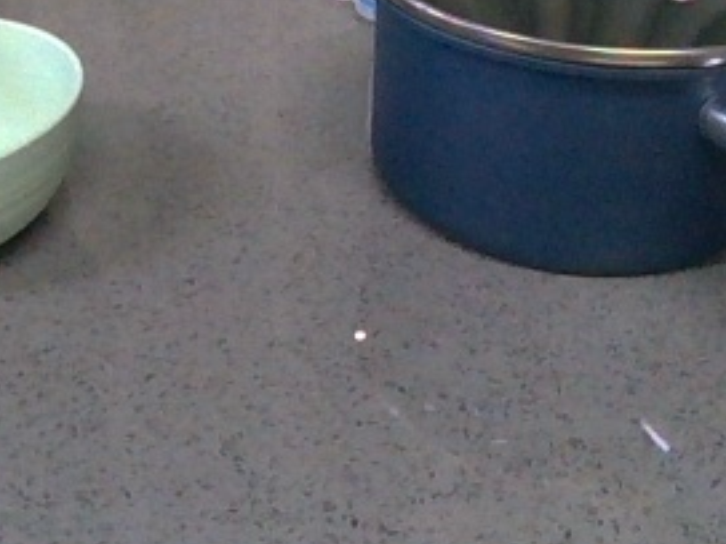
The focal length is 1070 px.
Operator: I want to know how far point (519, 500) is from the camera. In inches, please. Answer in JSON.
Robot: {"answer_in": 11.9}
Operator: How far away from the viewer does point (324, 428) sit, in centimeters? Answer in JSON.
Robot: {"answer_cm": 32.1}
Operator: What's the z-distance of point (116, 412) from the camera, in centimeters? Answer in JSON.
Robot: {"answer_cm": 32.3}
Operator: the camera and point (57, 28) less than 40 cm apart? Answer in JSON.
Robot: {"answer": false}
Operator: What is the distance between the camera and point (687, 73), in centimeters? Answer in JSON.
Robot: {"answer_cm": 33.1}
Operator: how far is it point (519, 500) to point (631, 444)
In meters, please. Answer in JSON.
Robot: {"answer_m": 0.042}
